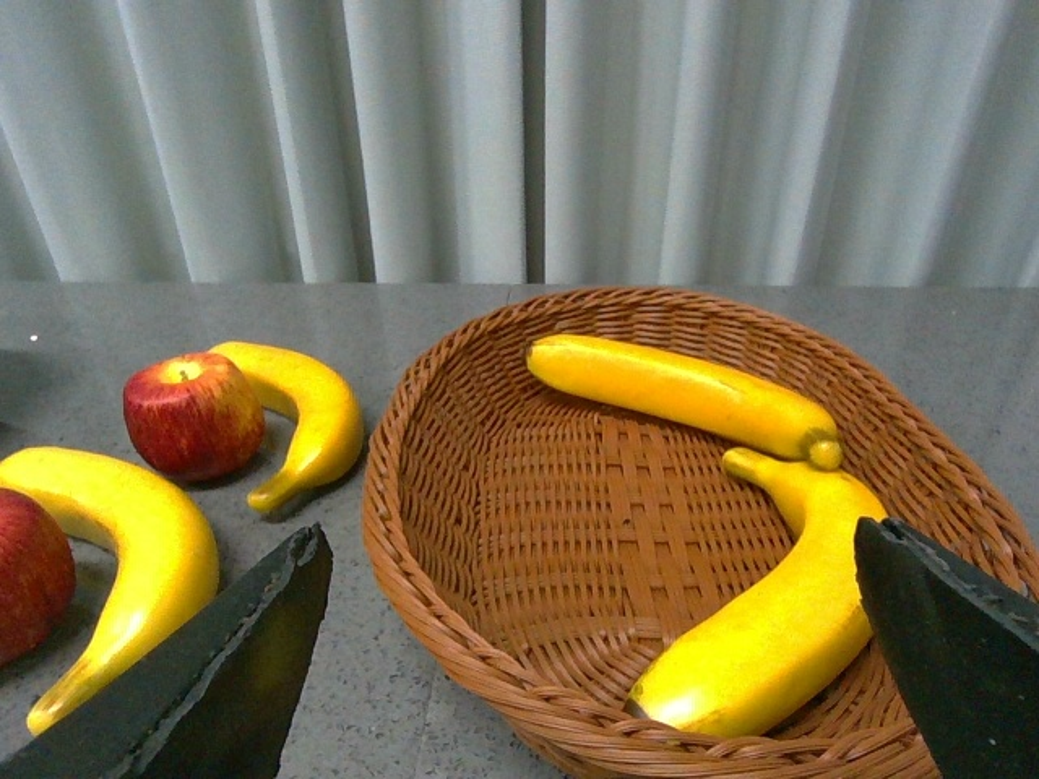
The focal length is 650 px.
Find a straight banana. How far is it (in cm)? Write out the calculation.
Pixel: (676, 390)
Endpoints: (533, 345), (839, 438)
Apparent span = √((839 − 533)² + (438 − 345)²) = 320 px
Real span ≈ 17.8 cm
Depth = focal length × real span ÷ apparent span = 650 × 17.8 ÷ 320 = 36.2 cm
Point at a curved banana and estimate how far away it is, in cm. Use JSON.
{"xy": [780, 627], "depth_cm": 21.7}
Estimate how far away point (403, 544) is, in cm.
23.0
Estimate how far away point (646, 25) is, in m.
0.565
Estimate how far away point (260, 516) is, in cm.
34.5
